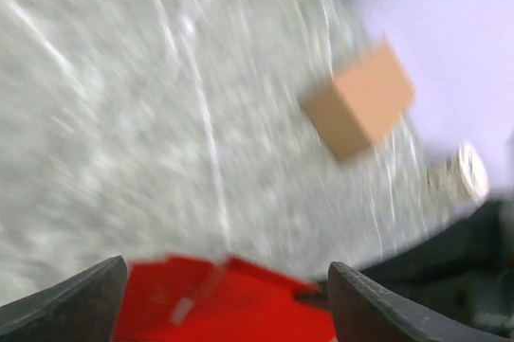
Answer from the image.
**What's the horizontal offset of the brown box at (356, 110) from the tool tip in this view (millimetres)? A rough figure will do.**
128 right

**Approach-axis distance from fingertips to the brown box, please. Give it in millimetres. A rough figure will do. Just the number.**
270

